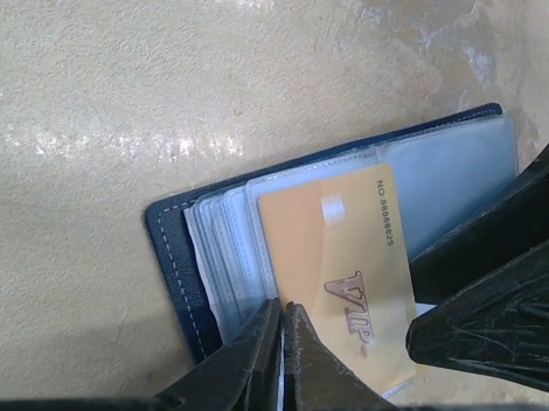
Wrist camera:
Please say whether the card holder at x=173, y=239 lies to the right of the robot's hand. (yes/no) no
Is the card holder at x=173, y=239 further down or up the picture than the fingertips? up
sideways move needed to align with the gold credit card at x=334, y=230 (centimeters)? 1.8 centimeters right
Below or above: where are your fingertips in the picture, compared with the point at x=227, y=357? above
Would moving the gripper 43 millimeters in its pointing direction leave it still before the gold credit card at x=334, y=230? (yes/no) no
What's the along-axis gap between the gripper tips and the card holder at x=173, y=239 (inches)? 0.5 inches
